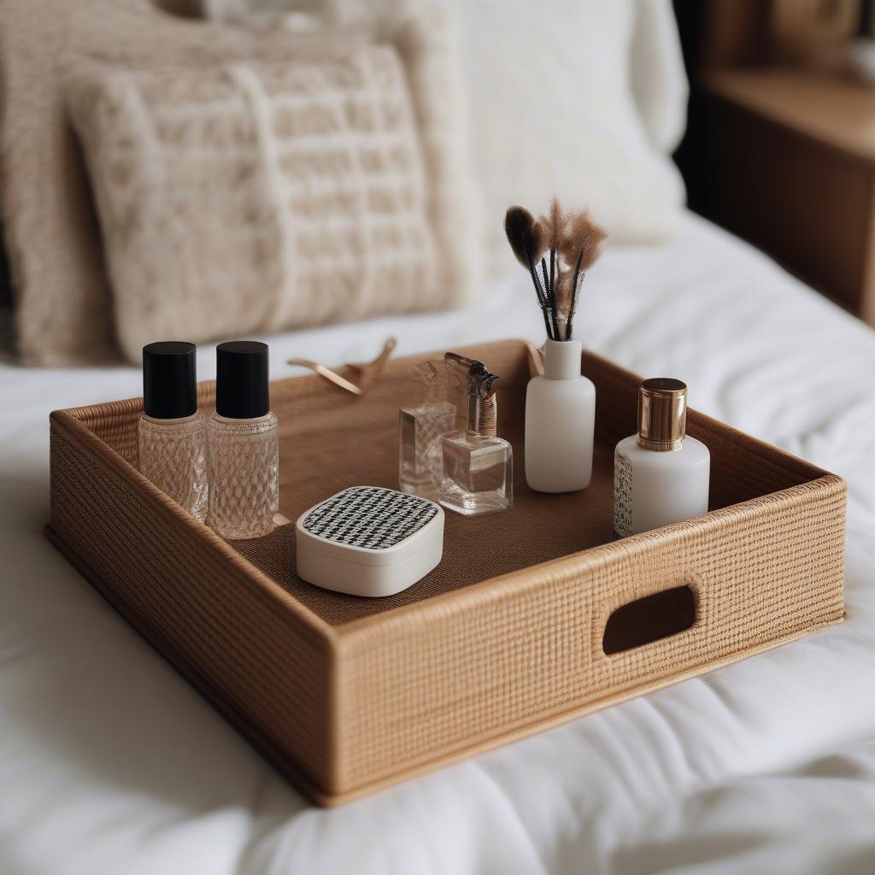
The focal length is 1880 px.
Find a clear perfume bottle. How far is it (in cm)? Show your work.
Location: (243, 443)
Edge pixels: (243, 340), (243, 537)
Apparent size = 537 − 340 = 197 px
True size ≈ 12.3 cm
Depth = focal length × true size / apparent size = 1880 × 12.3 / 197 = 117.4 cm
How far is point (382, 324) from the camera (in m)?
1.672
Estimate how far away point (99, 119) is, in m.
1.518
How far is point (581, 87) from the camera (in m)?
1.867
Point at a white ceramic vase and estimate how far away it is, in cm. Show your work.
Location: (559, 423)
Edge pixels: (557, 490), (562, 340)
Apparent size = √((562 − 557)² + (490 − 340)²) = 150 px
True size ≈ 10.0 cm
Depth = focal length × true size / apparent size = 1880 × 10.0 / 150 = 125.3 cm
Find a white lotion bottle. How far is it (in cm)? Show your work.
Location: (659, 463)
Edge pixels: (652, 527), (669, 378)
Apparent size = √((669 − 652)² + (527 − 378)²) = 150 px
True size ≈ 9.2 cm
Depth = focal length × true size / apparent size = 1880 × 9.2 / 150 = 115.3 cm
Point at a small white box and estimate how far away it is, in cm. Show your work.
Location: (368, 541)
Edge pixels: (298, 549), (442, 532)
Apparent size = √((442 − 298)² + (549 − 532)²) = 145 px
True size ≈ 8.6 cm
Depth = focal length × true size / apparent size = 1880 × 8.6 / 145 = 111.5 cm
